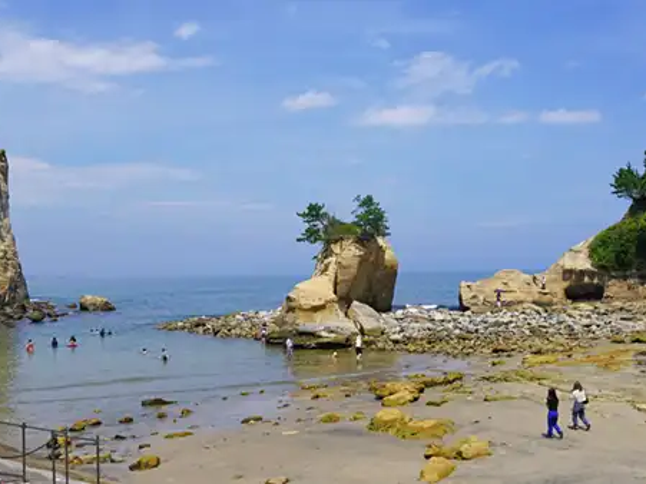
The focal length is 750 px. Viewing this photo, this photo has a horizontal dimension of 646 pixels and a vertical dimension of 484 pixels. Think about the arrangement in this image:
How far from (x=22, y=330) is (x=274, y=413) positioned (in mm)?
44482

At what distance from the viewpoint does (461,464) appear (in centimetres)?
1637

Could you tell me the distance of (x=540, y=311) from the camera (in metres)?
57.0

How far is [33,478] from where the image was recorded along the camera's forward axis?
51.7 ft

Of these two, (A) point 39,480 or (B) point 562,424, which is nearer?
(A) point 39,480

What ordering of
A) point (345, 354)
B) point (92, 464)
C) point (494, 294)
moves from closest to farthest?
point (92, 464), point (345, 354), point (494, 294)

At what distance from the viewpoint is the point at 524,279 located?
6991cm

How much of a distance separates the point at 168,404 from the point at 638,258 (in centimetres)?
5121

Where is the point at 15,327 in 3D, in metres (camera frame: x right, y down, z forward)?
(-26.64, 7.38, 65.48)

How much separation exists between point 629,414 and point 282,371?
64.0ft

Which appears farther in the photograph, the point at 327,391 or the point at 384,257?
the point at 384,257

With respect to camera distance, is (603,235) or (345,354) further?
(603,235)

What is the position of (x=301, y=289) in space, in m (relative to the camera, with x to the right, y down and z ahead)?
(-1.34, 3.02, 47.13)

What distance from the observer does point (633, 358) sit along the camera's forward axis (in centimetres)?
3295

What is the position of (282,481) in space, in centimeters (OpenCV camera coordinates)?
(-85, 509, 1594)

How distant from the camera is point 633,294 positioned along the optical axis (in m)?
65.2

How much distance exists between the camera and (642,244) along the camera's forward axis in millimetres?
65950

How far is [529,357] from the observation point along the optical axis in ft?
119

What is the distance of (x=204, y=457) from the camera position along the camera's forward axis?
19.1 m

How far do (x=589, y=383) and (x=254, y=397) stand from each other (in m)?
12.8

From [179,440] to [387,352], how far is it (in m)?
22.5

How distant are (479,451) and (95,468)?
9.23m

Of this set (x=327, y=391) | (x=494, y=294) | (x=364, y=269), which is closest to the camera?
(x=327, y=391)
